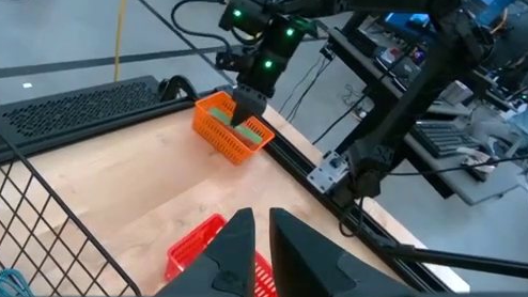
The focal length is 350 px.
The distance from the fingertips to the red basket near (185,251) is 38.7 cm.
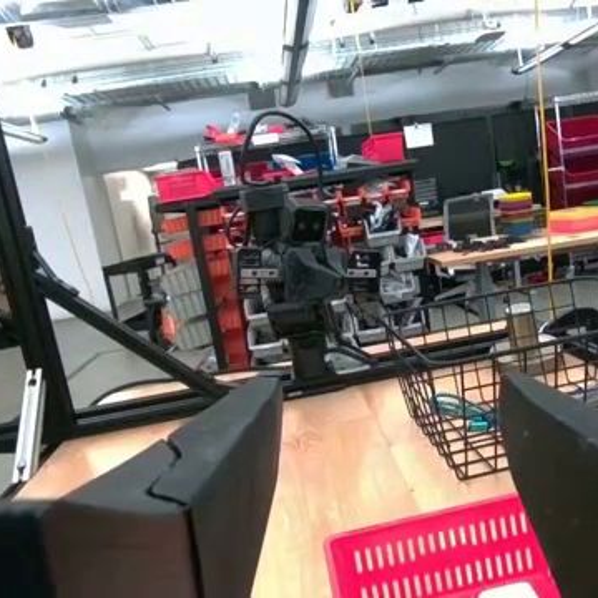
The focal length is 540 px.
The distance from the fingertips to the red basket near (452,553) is 28.1 cm.
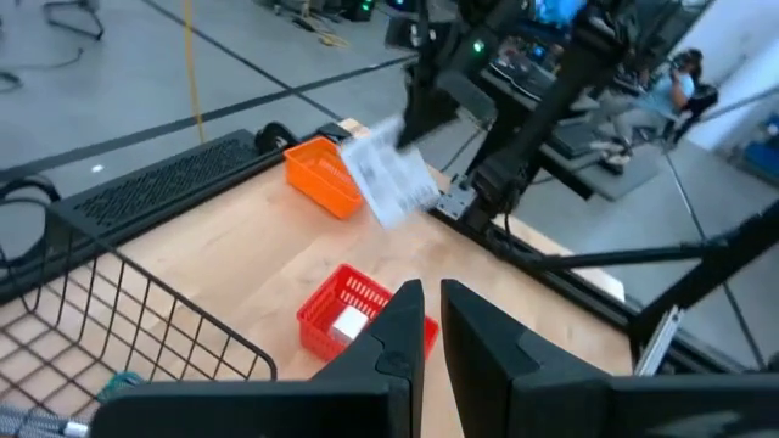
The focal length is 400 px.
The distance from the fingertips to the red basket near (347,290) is 43.2 cm.
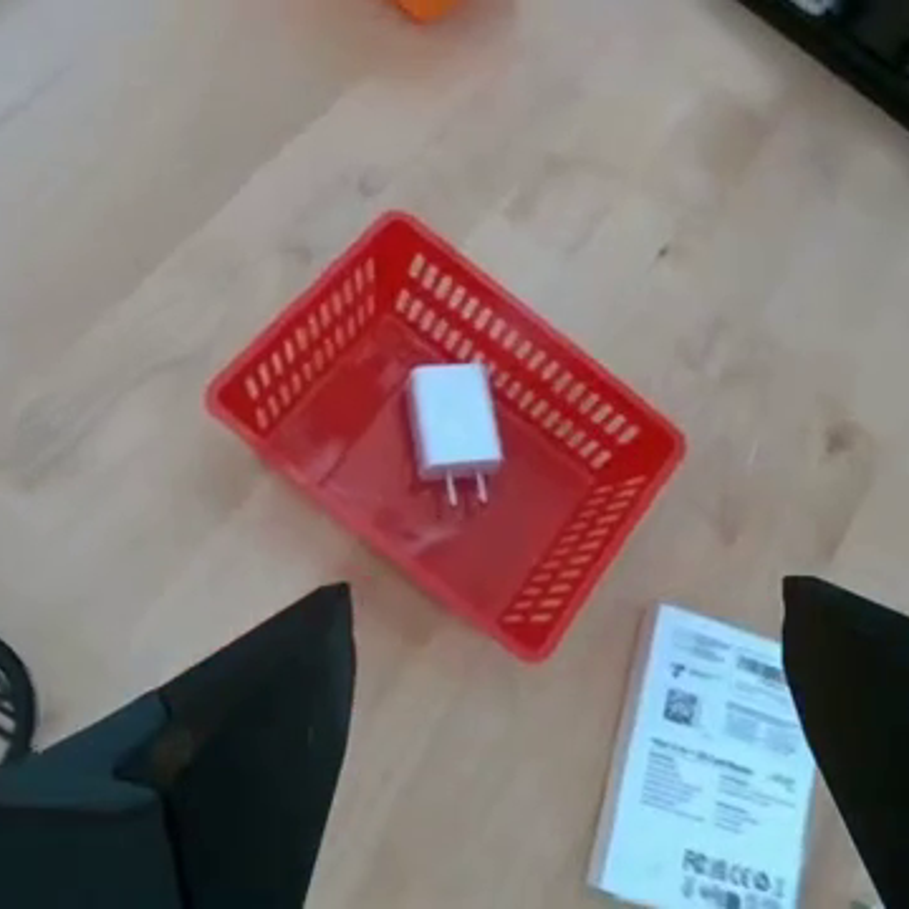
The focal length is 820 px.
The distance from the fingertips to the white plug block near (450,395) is 23.8 cm.
